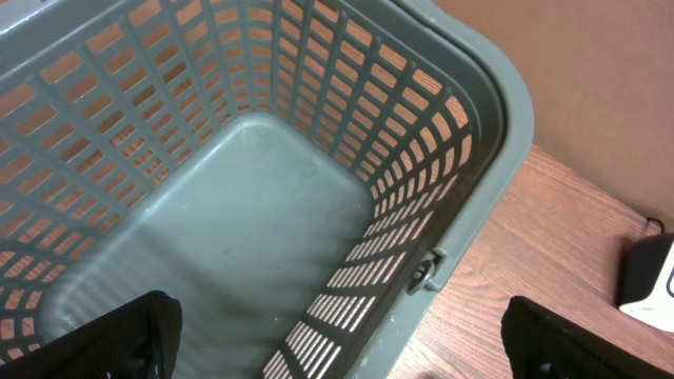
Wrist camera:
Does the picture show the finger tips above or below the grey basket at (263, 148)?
Below.

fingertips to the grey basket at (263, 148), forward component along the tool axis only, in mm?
371 millimetres.

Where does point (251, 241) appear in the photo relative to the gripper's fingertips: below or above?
Above.

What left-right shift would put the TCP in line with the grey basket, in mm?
Left: 101 millimetres.

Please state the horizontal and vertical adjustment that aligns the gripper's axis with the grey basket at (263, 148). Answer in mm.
Left: 101 millimetres, then down: 82 millimetres.

